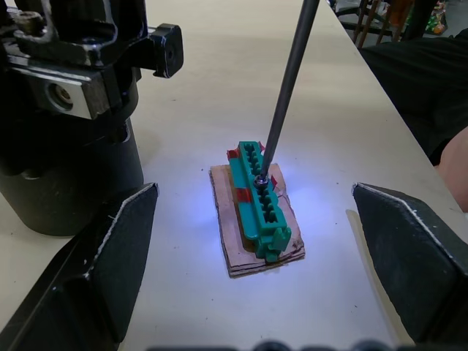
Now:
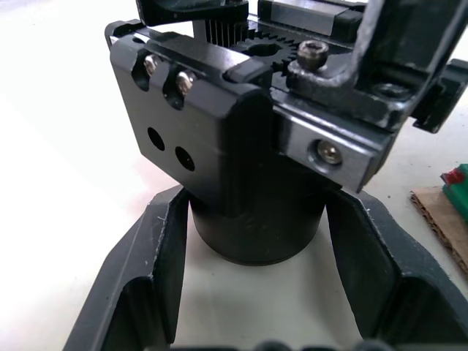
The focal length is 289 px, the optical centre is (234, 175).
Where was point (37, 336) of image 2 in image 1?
out of view
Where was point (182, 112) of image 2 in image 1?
out of view
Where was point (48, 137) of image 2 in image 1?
out of view
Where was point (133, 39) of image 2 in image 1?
out of view
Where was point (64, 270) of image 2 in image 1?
out of view
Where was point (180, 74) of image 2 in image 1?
out of view
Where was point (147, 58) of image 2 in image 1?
out of view
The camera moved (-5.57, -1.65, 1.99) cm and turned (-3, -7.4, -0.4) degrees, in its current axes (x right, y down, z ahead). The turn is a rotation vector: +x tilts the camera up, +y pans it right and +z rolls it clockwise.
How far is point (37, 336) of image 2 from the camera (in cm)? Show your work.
Same point in image 1: out of view, so can't triangulate
Estimated depth ≈ 7.9 cm
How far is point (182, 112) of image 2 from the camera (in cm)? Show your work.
Same point in image 1: out of view, so can't triangulate
Estimated depth ≈ 5.4 cm
